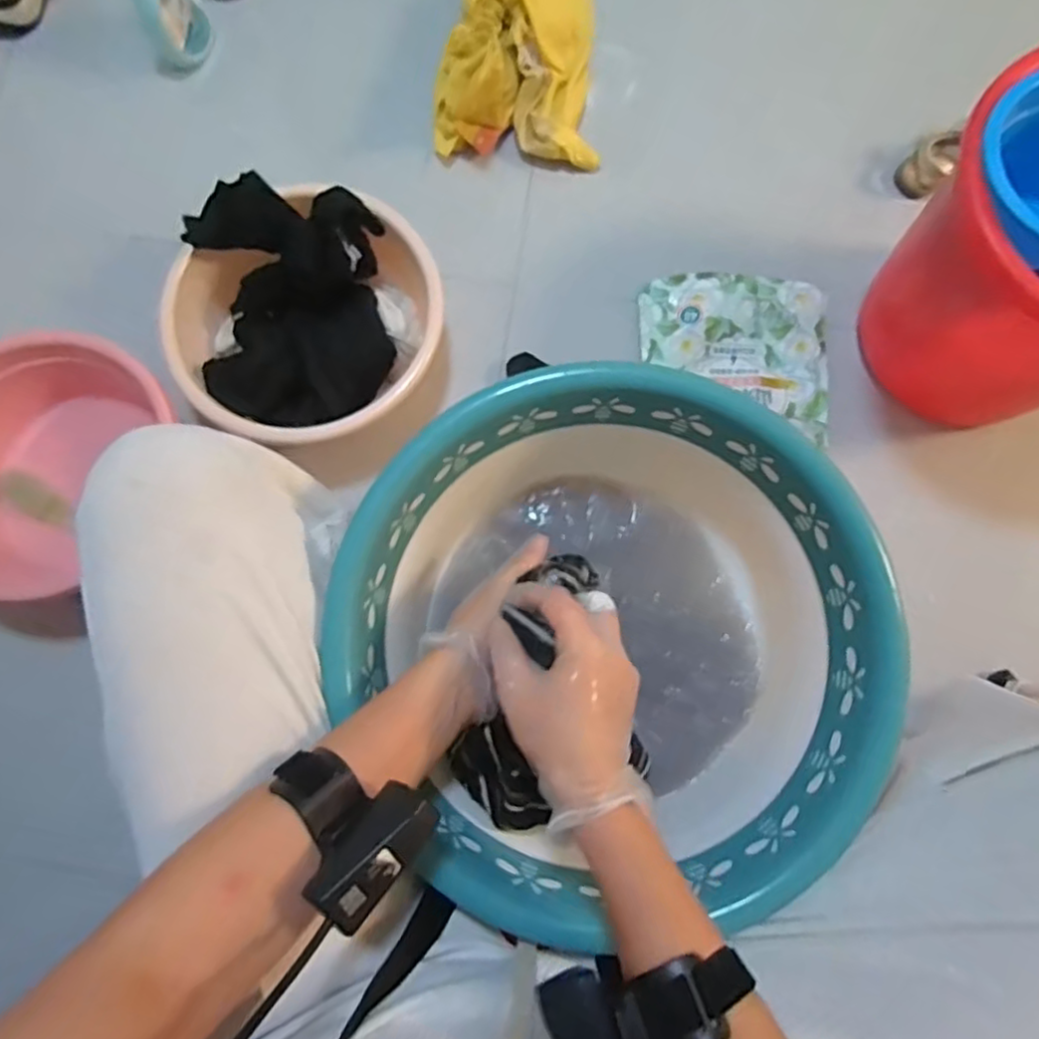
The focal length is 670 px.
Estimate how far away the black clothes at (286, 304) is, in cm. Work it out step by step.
Endpoints: (257, 173), (257, 423)
Physical size ≈ 29.2 cm
Size in the image = 423 - 173 = 250 px
Depth = focal length * physical size / size in the image = 670 * 29.2 / 250 = 78.3 cm
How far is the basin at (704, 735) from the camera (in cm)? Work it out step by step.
Endpoints: (318, 659), (909, 659)
Physical size ≈ 43.1 cm
Size in the image = 909 - 318 = 591 px
Depth = focal length * physical size / size in the image = 670 * 43.1 / 591 = 48.9 cm
